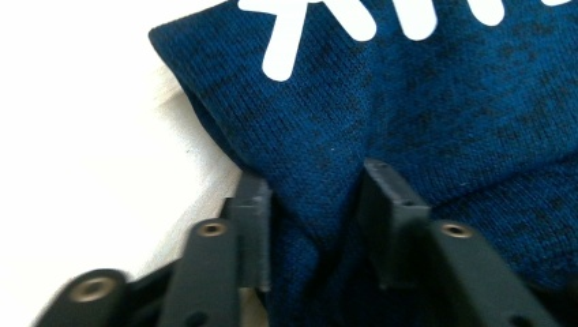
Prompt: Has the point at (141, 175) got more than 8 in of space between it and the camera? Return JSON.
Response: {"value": false}

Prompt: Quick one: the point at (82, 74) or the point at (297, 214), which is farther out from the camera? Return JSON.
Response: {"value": "point at (82, 74)"}

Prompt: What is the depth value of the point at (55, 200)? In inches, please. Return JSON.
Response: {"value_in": 4.0}

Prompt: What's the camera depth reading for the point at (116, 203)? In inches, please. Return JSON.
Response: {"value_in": 4.1}

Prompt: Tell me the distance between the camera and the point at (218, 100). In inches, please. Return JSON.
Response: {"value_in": 3.4}

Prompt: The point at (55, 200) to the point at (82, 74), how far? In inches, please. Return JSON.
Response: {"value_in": 2.0}

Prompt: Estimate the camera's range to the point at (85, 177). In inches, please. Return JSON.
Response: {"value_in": 4.1}

